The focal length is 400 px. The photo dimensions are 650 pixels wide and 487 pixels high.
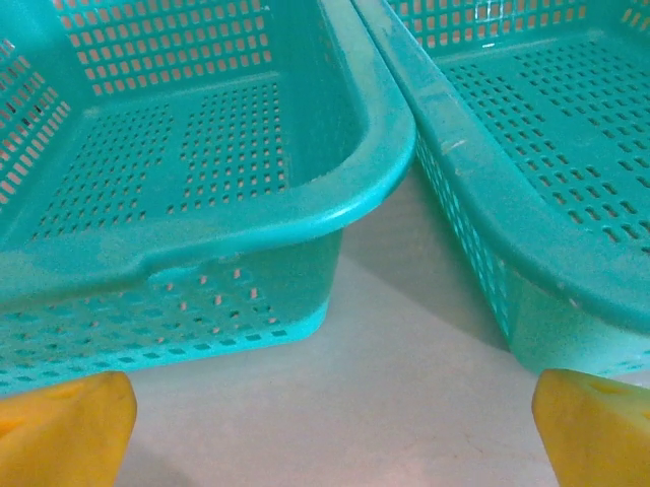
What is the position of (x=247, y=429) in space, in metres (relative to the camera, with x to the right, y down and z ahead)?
(-0.030, 0.073, 0.154)

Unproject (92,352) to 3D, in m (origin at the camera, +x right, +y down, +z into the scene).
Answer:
(-0.083, 0.039, 0.140)

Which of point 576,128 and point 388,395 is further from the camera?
point 576,128

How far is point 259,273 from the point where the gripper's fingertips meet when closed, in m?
0.038

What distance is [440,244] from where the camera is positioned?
0.672ft

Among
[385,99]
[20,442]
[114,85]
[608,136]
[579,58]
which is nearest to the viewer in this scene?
[20,442]

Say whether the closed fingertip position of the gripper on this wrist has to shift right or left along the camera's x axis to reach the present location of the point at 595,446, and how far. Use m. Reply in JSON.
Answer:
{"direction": "right", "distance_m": 0.049}

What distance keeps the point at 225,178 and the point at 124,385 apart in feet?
0.627

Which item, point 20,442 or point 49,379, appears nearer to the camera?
point 20,442

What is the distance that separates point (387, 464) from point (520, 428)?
0.049 meters

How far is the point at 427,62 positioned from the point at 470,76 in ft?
0.760

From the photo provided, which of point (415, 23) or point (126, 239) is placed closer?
point (126, 239)

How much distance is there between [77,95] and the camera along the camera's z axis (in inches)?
13.92

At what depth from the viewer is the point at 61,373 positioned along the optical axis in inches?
5.99

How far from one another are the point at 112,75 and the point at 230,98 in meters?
0.112

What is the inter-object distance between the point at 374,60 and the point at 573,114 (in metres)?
0.205

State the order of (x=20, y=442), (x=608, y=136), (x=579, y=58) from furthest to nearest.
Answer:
(x=579, y=58) → (x=608, y=136) → (x=20, y=442)

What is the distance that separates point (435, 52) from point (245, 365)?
29.6 cm

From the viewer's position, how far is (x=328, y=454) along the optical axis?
0.473 feet

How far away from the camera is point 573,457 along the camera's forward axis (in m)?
0.080

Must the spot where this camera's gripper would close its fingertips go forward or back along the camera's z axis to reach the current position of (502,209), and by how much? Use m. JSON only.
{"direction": "back", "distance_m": 0.022}

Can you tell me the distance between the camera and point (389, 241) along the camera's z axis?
0.691 ft

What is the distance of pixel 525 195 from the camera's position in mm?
73

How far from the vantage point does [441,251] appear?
202 millimetres

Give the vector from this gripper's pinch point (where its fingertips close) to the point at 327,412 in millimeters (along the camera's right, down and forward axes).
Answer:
(-1, 31, 61)

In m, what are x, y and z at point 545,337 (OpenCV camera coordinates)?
(0.065, 0.028, 0.116)

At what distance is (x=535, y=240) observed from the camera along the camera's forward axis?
0.065 metres
